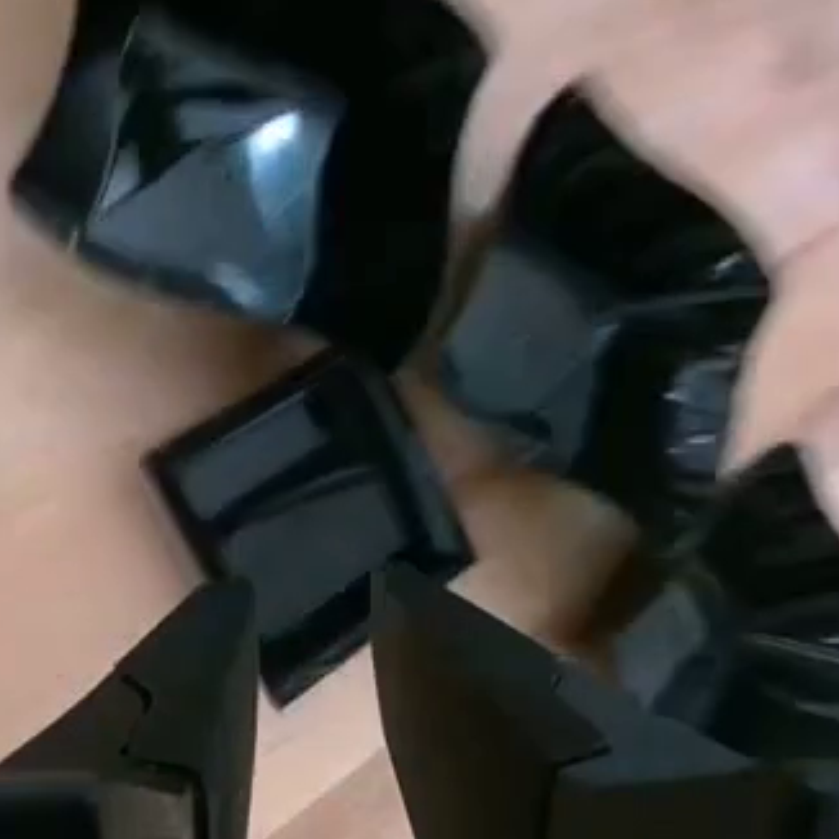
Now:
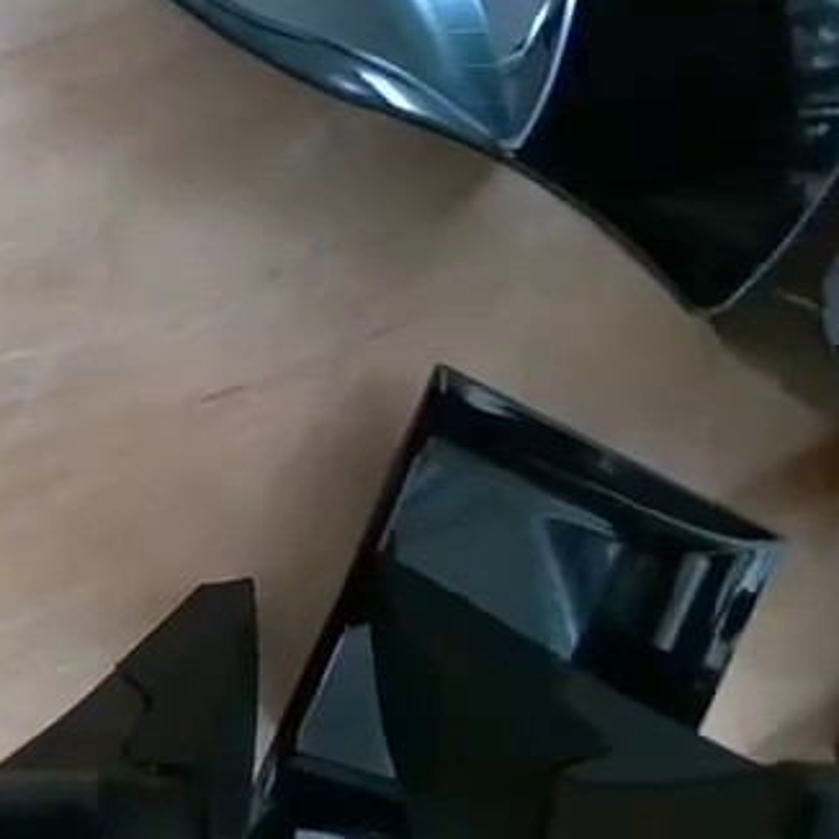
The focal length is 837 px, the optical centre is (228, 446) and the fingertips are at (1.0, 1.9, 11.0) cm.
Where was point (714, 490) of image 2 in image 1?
[441, 479]
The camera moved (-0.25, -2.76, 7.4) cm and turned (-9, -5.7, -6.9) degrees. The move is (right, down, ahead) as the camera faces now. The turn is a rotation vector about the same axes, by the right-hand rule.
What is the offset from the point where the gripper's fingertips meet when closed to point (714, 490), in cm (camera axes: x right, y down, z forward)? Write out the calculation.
Same point in image 1: (441, 479)
Lens distortion: small
Without the rotation = (441, 479) rotated by (9, 5.7, 6.9) degrees = (536, 378)
Shift in x = 536 - 714 = -178 px
Pixels from centre = 536 - 228 = 308 px
Depth = (focal length * move right - pixels from centre * move ahead) / shift = (837 * (-0.25) - 308 * 7.4) / (-178) = (-209.25 - 2279.2) / (-178) = -2488.45 / (-178) = 14.0 cm
Right of the camera = (x - centre x) * depth / focal length = (714 - 228) * 14.0 / 837 = 8.1 cm
Down from the camera = (y - centre y) * depth / focal length = (490 - 446) * 14.0 / 837 = 0.7 cm
From the fingertips = (right, down, depth) - fingertips = (8.1, 0.7, 14.0) - (1.0, 1.9, 11.0) = (7.1, -1.2, 3.0) cm
Would the fingertips close on that exact spot? no
